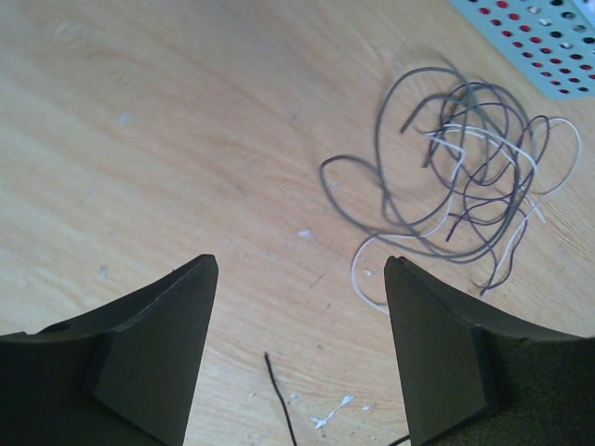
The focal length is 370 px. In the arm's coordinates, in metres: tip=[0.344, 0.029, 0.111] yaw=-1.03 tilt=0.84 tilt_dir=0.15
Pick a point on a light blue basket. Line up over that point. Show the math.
Light blue basket: at (546, 36)
Going straight down, the gripper lands at: (227, 232)
Offset right in the image ≈ 0.233 m
Offset up in the image ≈ 0.143 m
Image right, in the arm's axes = (cos(yaw), sin(yaw)) = (cos(-1.03), sin(-1.03)) = (0.515, -0.857)
Image up, in the arm's axes = (-sin(yaw), cos(yaw)) = (0.857, 0.515)
Move = offset right * image right + offset up * image up = 0.233 * (0.515, -0.857) + 0.143 * (0.857, 0.515) = (0.243, -0.126) m
Goal = tip + move = (0.344, 0.029) + (0.243, -0.126) = (0.587, -0.097) m
Length of the move = sqrt(0.243^2 + (-0.126)^2) = 0.274 m
Already lined up (within 0.02 m)? 0.274 >= 0.02, so no
